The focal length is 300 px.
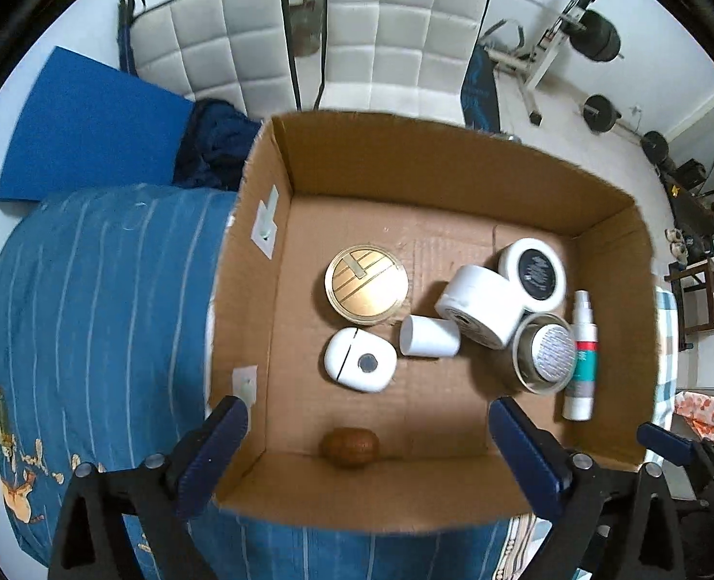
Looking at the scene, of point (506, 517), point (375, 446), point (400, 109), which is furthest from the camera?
point (400, 109)

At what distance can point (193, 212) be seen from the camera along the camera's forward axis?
272 mm

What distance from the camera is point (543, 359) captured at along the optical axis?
7.70 inches

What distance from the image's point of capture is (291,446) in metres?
0.229

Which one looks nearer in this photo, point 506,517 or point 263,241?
point 506,517

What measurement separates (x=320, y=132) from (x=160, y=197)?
0.213m

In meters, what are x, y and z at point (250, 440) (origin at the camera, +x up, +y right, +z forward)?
(-0.112, -0.081, 0.193)

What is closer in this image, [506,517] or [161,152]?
[506,517]

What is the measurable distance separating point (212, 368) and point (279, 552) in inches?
9.01

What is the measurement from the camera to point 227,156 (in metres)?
0.569

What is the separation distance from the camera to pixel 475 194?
0.247m

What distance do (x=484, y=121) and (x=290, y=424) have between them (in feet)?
4.290

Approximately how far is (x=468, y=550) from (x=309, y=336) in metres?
0.291

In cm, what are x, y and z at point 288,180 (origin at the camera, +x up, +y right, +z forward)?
(9.8, -6.2, 24.9)

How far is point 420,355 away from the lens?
234 mm

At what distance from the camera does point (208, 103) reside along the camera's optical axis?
1.799 ft

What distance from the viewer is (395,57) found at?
2.033 feet
